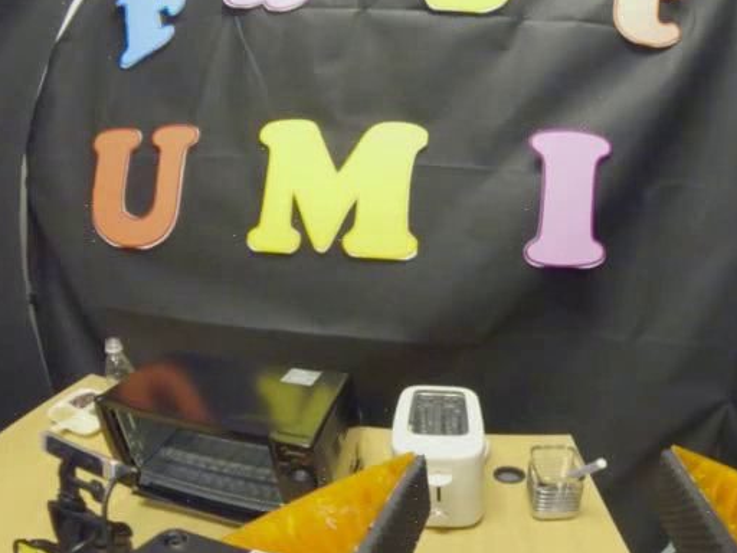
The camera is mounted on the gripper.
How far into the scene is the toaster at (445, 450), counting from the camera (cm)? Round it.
54 centimetres
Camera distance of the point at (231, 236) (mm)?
958 millimetres
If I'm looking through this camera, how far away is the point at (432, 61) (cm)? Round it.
85 centimetres
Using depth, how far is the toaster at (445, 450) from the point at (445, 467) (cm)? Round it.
3 centimetres
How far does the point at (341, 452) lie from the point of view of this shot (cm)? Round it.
63 centimetres
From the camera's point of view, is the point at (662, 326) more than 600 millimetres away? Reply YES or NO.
YES
